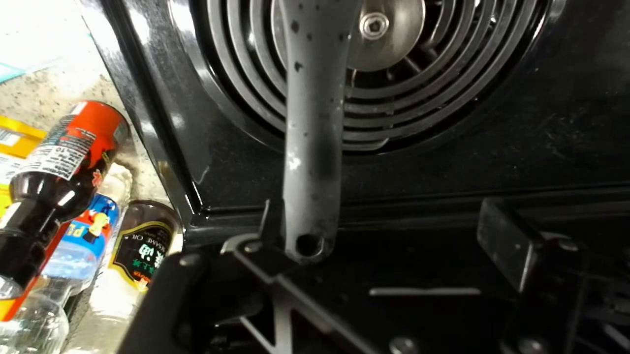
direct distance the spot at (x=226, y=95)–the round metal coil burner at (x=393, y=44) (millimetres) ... 112
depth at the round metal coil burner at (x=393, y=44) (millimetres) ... 215
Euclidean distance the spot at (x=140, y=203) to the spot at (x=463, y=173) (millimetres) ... 307
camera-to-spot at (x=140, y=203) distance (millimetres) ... 360
